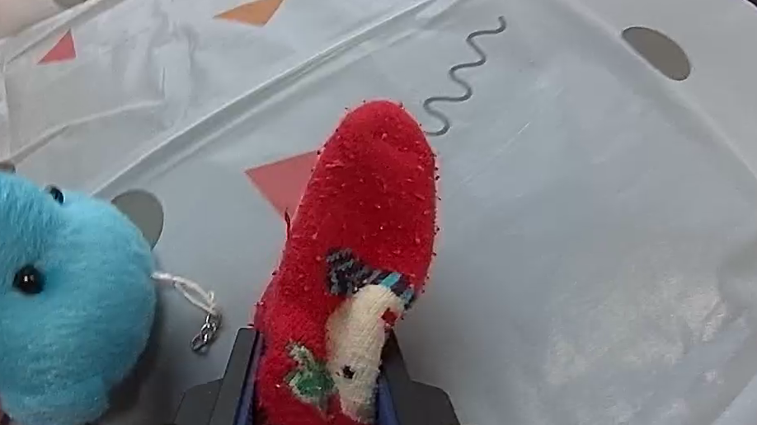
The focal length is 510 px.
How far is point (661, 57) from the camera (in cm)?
15.8
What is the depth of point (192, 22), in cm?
23.1
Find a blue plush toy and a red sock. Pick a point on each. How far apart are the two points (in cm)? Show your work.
Blue plush toy: at (39, 296), depth ≈ 11.6 cm
Red sock: at (359, 244), depth ≈ 10.7 cm
Gap in the image plane ≈ 8.2 cm
Depth gap = 11.6 - 10.7 = 0.9 cm
Straight-line distance = √(gap in the image plane² + depth gap²) = √(8.2² + 0.9²) = 8.2 cm
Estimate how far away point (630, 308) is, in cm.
12.3
